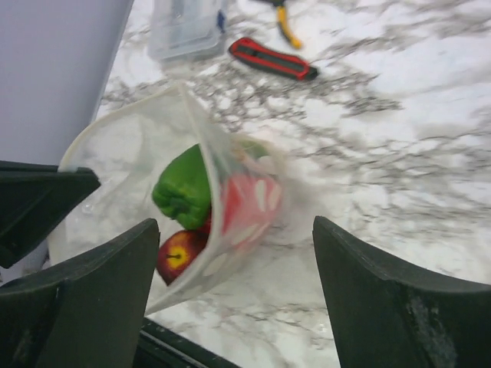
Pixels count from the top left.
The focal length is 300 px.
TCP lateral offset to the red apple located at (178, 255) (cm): 6.6 to the left
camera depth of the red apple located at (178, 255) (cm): 31.7
